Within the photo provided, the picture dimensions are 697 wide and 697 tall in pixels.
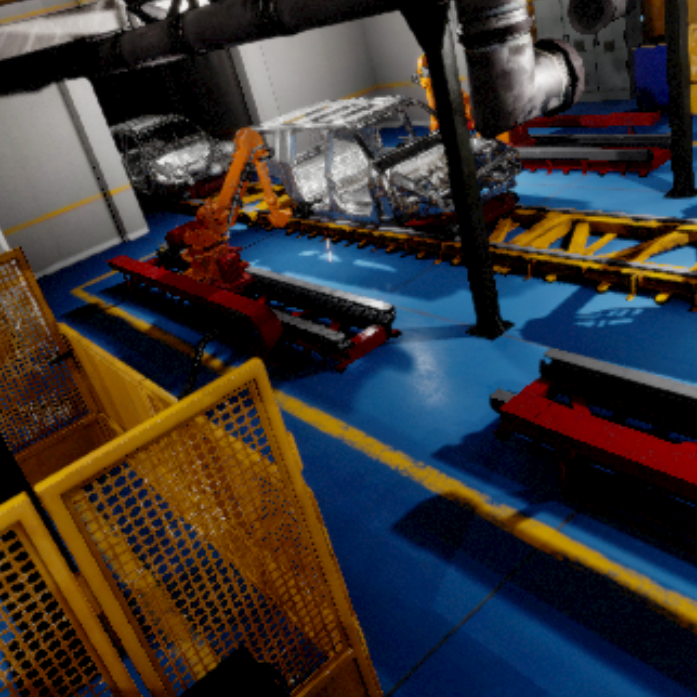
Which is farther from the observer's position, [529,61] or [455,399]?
[455,399]

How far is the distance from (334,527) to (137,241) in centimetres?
1037

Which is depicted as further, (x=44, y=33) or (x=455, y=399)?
(x=44, y=33)

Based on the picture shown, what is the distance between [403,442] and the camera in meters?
5.94

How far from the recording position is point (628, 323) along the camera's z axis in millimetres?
6693

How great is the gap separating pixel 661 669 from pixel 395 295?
18.1 feet

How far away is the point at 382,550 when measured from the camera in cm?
492

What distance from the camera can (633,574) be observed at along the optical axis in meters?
4.25

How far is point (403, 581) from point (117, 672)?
226 cm

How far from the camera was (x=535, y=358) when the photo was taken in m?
6.57

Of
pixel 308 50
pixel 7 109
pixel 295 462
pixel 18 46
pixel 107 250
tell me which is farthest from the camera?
pixel 308 50

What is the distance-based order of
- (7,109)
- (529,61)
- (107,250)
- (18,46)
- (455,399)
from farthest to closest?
(107,250) > (7,109) > (18,46) > (455,399) > (529,61)

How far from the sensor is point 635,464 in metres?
4.20

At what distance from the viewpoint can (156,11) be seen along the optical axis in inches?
400

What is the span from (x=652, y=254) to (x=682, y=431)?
11.1 ft

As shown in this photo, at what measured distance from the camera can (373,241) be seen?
10.3 metres

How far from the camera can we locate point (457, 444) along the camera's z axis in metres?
5.74

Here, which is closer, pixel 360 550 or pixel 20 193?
pixel 360 550

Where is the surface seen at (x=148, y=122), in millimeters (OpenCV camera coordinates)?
(-4892, -5533, 16577)

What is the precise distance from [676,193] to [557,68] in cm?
466

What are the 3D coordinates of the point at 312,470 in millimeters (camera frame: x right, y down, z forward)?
(-309, 1026, 5915)

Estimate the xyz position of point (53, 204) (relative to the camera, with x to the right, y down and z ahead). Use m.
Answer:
(-5.77, -2.82, 13.29)

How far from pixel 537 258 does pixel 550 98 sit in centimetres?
295
